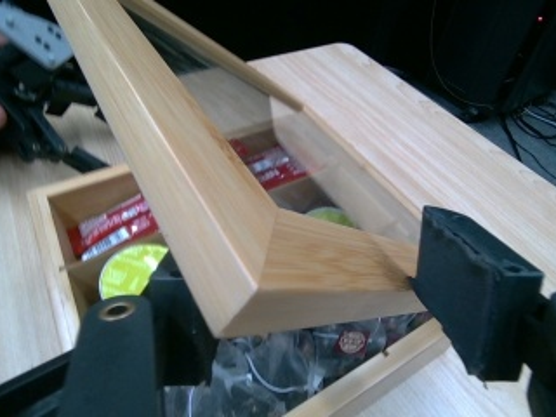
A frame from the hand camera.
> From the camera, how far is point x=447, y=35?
148.1cm
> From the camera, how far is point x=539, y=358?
6.5cm
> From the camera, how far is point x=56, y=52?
32.0cm
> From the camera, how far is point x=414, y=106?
50.8cm
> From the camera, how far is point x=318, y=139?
32.2cm
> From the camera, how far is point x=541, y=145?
155.5cm
